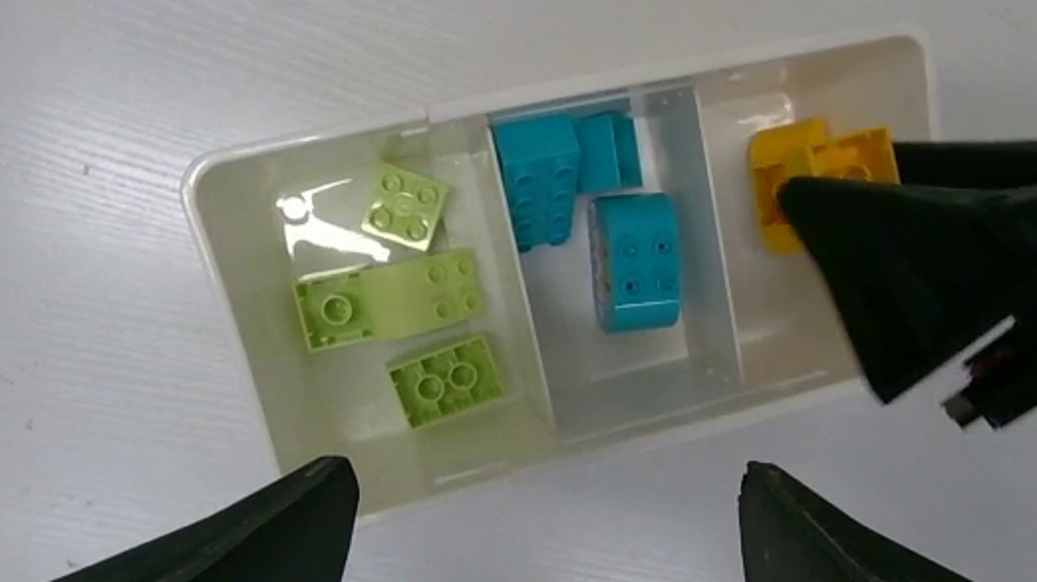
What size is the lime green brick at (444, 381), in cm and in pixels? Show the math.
True span ≈ 4.7 cm
Opposite edges: (399, 397), (495, 365)
Span in pixels = sqrt((495 - 399)^2 + (397 - 365)^2) = 101 px
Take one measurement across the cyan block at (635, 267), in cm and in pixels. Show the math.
True span ≈ 5.9 cm
Opposite edges: (632, 195), (639, 328)
Span in pixels = sqrt((639 - 632)^2 + (328 - 195)^2) = 133 px
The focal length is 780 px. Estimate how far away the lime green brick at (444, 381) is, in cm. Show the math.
Depth = focal length * true span / span in pixels = 780 * 4.7 / 101 = 36.3 cm
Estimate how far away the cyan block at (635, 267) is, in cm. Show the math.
Depth = focal length * true span / span in pixels = 780 * 5.9 / 133 = 34.6 cm
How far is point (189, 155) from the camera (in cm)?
34.0
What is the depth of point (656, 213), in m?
0.345
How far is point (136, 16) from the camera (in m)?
0.326
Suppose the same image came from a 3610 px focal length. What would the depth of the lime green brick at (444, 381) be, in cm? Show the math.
Depth = focal length * true span / span in pixels = 3610 * 4.7 / 101 = 168.0 cm
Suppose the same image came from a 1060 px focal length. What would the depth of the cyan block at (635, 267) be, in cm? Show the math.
Depth = focal length * true span / span in pixels = 1060 * 5.9 / 133 = 47.0 cm
